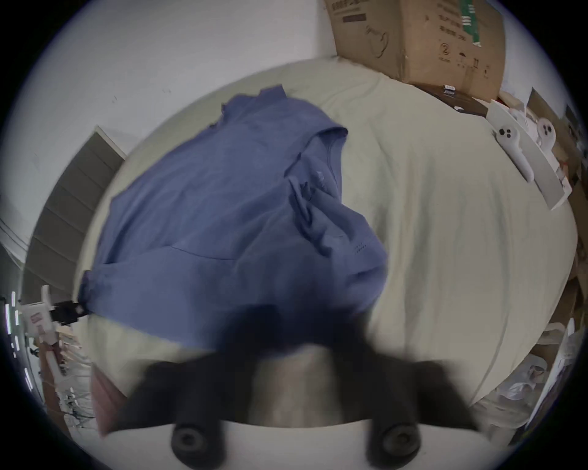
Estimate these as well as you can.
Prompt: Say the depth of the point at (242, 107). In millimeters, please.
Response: Roughly 310 millimeters.

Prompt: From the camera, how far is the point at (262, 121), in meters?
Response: It's roughly 0.263 meters from the lens.

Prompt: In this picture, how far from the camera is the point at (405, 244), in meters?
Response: That's 0.129 meters.

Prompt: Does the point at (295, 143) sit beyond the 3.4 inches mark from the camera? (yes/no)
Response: yes

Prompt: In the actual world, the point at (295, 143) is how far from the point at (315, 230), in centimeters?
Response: About 13.4 centimeters.

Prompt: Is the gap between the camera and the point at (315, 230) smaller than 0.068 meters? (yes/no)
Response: no

